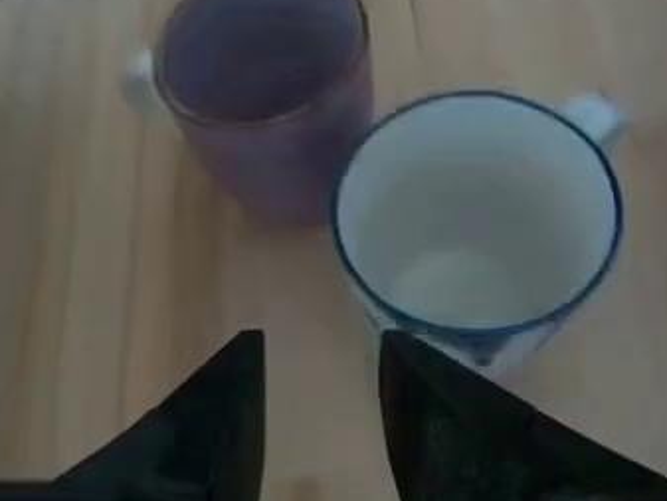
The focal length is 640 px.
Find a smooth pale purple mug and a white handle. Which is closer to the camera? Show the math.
Smooth pale purple mug: at (254, 70), depth ≈ 29.5 cm
White handle: at (588, 109), depth ≈ 21.2 cm
Depths: 21.2 < 29.5
Closer: white handle
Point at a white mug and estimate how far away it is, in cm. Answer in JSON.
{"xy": [477, 218], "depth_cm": 26.4}
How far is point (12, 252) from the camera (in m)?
0.352
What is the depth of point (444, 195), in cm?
24.9
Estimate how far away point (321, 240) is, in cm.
31.8
